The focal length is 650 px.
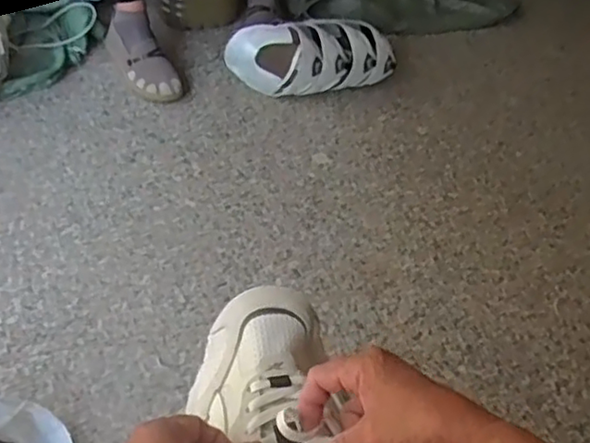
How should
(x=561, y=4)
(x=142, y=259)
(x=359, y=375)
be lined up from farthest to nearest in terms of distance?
(x=561, y=4) > (x=142, y=259) > (x=359, y=375)

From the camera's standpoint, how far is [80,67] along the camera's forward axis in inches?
55.48

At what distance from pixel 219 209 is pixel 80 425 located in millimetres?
449

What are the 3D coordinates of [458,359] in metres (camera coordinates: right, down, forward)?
(0.258, 0.218, 1.023)

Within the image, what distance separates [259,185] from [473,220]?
1.383ft

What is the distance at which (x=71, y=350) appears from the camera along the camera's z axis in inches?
37.51

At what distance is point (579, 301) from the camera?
3.712 ft

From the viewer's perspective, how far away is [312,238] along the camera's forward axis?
115.3 cm

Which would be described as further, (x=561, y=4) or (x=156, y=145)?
(x=561, y=4)

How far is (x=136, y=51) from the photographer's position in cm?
136.8

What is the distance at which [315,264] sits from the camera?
1.121m

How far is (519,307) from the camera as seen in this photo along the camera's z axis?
1.104m

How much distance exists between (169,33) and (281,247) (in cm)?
63.3

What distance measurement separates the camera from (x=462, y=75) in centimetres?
159.3

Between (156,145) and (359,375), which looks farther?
(156,145)

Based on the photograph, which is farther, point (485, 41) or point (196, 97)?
point (485, 41)

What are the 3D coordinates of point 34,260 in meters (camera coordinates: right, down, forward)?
(-0.423, 0.063, 1.053)

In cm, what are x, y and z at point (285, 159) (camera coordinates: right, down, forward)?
(-1.9, -12.4, 129.5)

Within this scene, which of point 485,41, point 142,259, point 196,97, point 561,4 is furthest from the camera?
point 561,4

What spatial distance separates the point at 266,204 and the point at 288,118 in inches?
10.62

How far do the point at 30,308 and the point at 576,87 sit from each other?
1.335m

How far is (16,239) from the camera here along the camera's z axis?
107.5 centimetres

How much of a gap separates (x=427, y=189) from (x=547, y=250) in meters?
0.254
